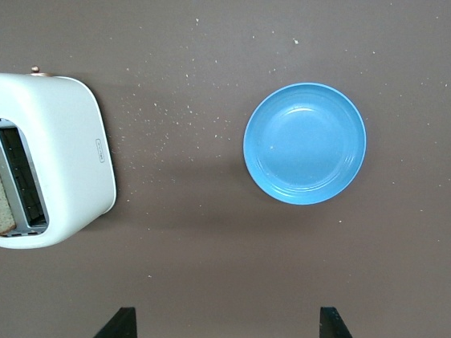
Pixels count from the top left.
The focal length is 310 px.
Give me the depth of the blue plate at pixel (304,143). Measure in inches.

20.4 in

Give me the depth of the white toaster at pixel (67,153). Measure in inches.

15.9 in

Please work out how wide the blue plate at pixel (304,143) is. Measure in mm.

198 mm

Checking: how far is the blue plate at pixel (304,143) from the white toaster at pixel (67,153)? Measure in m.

0.351 m

